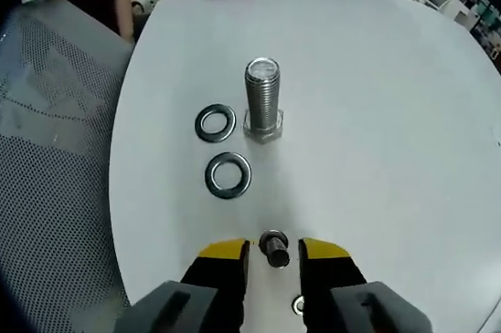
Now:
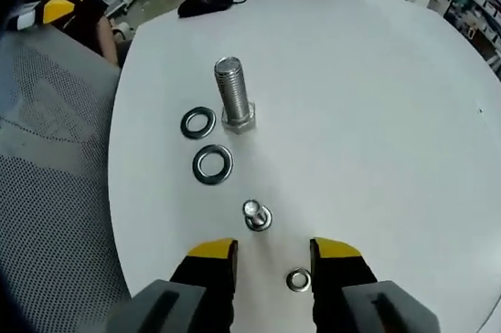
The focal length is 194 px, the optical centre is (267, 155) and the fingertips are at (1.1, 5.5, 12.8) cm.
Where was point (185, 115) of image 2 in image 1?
[200, 112]
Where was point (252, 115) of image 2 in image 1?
[279, 125]
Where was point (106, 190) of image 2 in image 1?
[106, 181]
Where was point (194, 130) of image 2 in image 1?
[209, 131]
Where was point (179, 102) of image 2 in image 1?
[195, 94]
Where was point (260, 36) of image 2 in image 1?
[291, 28]
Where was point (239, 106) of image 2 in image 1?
[267, 116]
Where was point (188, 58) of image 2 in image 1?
[209, 44]
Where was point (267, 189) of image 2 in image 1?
[287, 211]
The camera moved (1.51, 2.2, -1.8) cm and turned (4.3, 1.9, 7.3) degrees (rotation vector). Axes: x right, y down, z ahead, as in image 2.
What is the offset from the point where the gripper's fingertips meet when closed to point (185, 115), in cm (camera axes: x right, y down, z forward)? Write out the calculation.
In image 1: (200, 112)
Lens distortion: too large to triangulate
Depth by eye ≈ 18.0 cm
Right of the camera ≈ -8.3 cm
Down from the camera ≈ -4.1 cm
Offset = (right, down, depth) - fingertips = (-8.3, -4.1, 18.0) - (1.1, 5.5, 12.8) = (-9.4, -9.6, 5.2) cm
Between the fingers? no
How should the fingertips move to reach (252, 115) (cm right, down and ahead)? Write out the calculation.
In image 1: (279, 125)
Lens distortion: small
Corrected for the turn = (279, 125) rotated by (-4.3, -1.9, -7.3) degrees = (270, 139)
Shift in y = 139 - 115 = 24 px
Pixels from centre = 139 - 155 = -16 px
Depth = (focal length × move down - pixels from centre × move ahead) / shift = (194 × 2.2 - (-16) × (-1.8)) / 24 = (426.8 - 28.8) / 24 = 398 / 24 = 16.6 cm
Right of the camera = (x - centre x) × depth / focal length = (252 - 267) × 16.6 / 194 = -1.3 cm
Down from the camera = (y - centre y) × depth / focal length = (115 - 155) × 16.6 / 194 = -3.4 cm
Offset = (right, down, depth) - fingertips = (-1.3, -3.4, 16.6) - (1.1, 5.5, 12.8) = (-2.4, -8.9, 3.8) cm
Between the fingers? no
